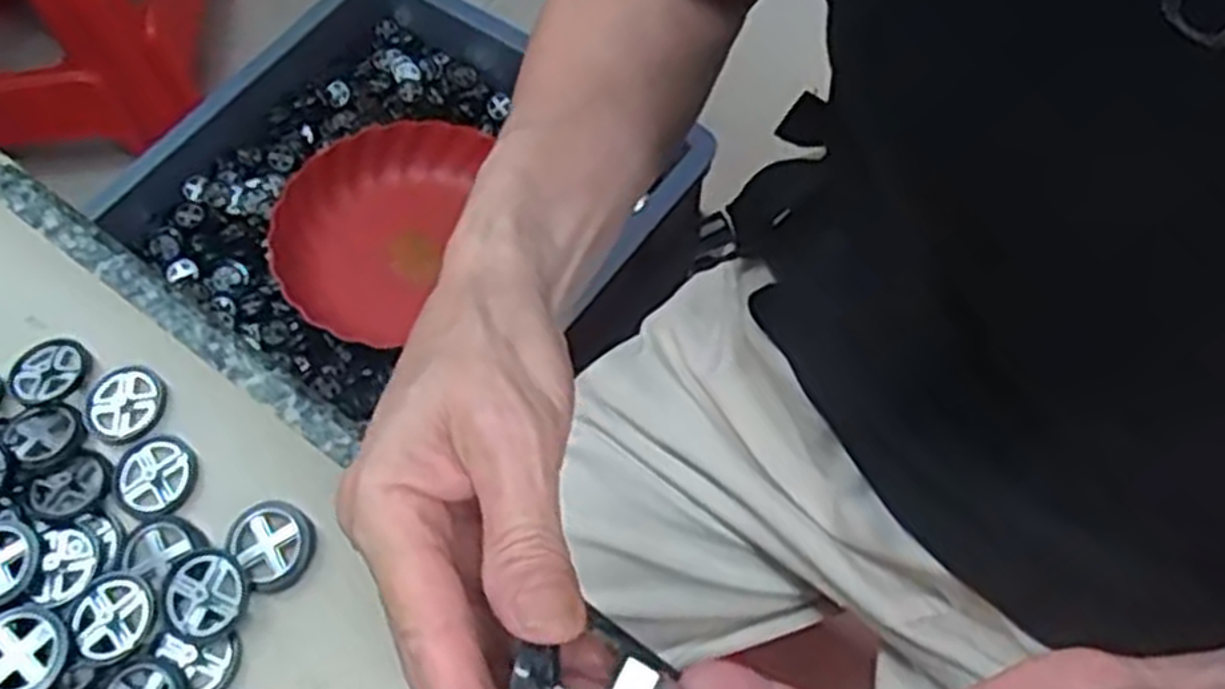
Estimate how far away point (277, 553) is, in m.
0.314
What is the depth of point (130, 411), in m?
0.346
